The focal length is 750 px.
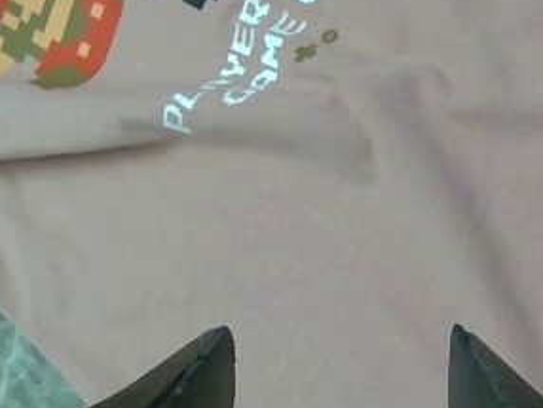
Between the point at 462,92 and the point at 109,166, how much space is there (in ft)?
0.602

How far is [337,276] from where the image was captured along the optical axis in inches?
11.96

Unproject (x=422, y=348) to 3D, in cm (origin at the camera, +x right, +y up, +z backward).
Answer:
(5.8, -5.6, -28.1)

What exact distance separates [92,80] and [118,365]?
0.141 m

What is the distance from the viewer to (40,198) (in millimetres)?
408

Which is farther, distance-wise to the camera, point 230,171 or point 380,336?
point 230,171

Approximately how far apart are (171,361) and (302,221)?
0.190 metres

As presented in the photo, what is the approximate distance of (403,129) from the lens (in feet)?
0.948

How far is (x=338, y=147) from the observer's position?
1.003 feet

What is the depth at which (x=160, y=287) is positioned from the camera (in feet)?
1.173

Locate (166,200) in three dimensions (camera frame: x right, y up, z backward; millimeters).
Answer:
(-48, 1, -358)

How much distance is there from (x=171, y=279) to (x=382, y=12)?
154 mm

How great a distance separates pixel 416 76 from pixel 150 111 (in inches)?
4.86

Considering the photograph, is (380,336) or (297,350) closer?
(380,336)

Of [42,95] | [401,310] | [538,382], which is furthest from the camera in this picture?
[42,95]

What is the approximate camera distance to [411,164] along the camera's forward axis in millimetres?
287

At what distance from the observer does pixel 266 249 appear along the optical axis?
32.4 centimetres

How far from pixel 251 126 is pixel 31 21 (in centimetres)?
16.0

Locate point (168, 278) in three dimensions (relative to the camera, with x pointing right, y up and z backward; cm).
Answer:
(-4.7, -3.5, -35.6)

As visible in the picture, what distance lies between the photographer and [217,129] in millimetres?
332

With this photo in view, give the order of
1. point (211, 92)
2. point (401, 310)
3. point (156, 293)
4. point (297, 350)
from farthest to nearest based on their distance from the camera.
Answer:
point (156, 293) → point (211, 92) → point (297, 350) → point (401, 310)

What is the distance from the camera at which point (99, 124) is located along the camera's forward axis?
0.366 m

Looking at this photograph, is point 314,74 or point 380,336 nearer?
point 380,336
